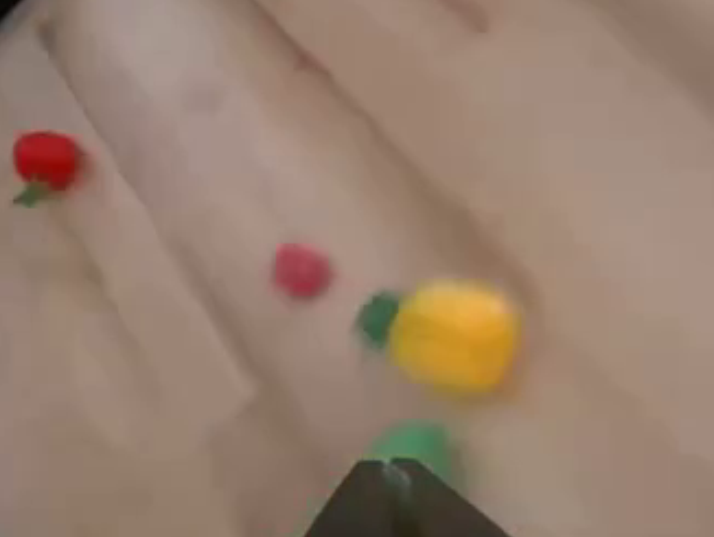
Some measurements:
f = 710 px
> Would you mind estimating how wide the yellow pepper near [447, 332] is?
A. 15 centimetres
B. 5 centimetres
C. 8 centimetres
B
